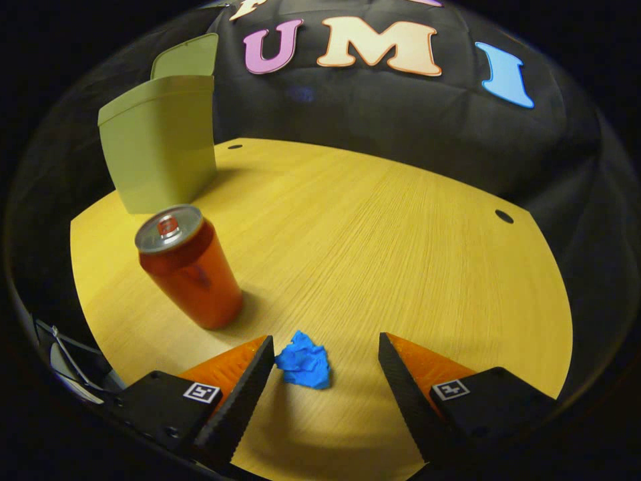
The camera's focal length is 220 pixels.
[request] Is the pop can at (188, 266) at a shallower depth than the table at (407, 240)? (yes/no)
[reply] Yes.
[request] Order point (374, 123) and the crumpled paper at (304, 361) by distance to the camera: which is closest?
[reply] crumpled paper at (304, 361)
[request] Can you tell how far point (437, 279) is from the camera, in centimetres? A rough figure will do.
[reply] 23
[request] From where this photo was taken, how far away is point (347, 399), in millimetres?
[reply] 125
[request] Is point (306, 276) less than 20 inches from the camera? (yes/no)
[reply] Yes.
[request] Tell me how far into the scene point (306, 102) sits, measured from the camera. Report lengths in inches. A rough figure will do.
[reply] 23
